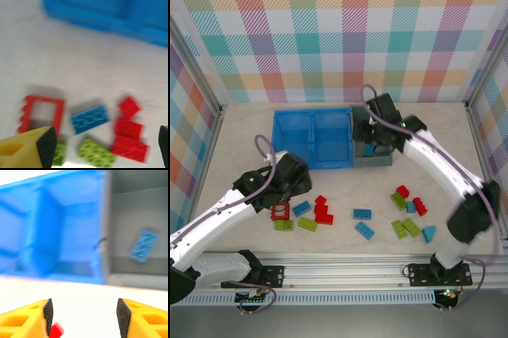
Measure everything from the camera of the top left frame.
Along the viewing direction, how far away is the blue brick at (x=89, y=119)? (in millimeters) Roughly is fine.
250 millimetres

Quick check: width of the blue brick at (x=89, y=119)? (in millimeters) Roughly is fine.
31 millimetres

Report the longest visible dimension of the blue brick at (x=89, y=119). (in millimeters) Roughly is fine.
62 millimetres

